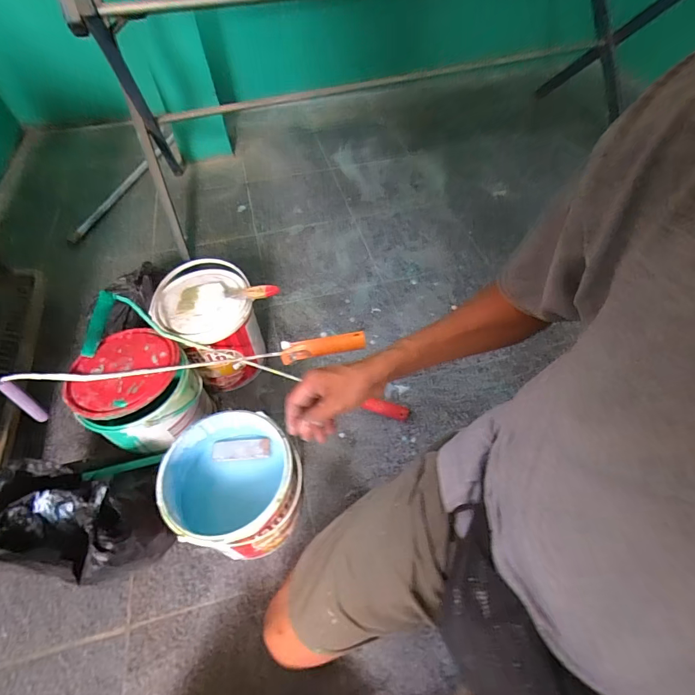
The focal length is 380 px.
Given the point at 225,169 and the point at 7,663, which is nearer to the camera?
the point at 7,663

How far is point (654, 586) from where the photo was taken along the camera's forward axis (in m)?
0.243

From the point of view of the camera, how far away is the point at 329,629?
1.544 ft

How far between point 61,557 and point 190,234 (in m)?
0.895

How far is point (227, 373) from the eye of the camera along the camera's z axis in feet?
2.577

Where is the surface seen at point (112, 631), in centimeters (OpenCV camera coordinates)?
(-36.4, 43.9, 59.1)

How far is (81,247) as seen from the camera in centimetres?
115.2

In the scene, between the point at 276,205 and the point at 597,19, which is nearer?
the point at 276,205

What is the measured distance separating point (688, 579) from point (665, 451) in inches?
3.01

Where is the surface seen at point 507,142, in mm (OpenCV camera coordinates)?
(607, -777, 1449)

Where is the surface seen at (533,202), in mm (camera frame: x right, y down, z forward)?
(587, -458, 1208)

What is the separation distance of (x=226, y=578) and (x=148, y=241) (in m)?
0.965

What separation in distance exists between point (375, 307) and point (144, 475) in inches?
24.44

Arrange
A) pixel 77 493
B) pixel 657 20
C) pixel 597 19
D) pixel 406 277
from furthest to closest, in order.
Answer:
pixel 597 19 → pixel 657 20 → pixel 406 277 → pixel 77 493

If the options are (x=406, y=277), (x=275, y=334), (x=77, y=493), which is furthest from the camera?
(x=406, y=277)

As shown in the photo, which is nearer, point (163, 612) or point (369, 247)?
point (163, 612)

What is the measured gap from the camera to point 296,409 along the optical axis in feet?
1.497

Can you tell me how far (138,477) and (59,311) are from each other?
2.157 ft

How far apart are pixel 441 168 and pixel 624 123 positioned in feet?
4.123

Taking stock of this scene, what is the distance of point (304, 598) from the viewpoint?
493 millimetres

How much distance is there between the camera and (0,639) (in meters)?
0.585

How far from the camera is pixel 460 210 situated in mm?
1208

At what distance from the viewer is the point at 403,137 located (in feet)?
4.948
